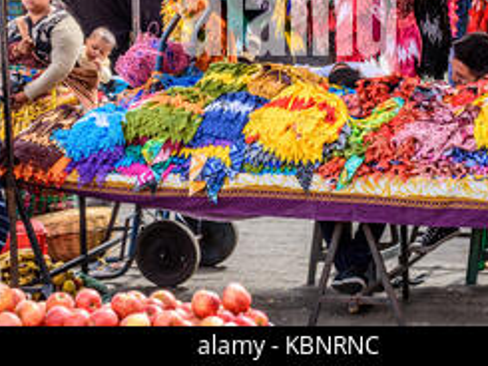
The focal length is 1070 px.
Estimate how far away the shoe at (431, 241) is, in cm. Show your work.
Edge pixels: (411, 250), (458, 227)
Actual size parallel to the image plane ≈ 30.8 cm
Apparent size = √((458 − 411)² + (250 − 227)²) = 52 px
Distance = focal length × actual size ÷ apparent size = 1070 × 30.8 ÷ 52 = 633.8 cm
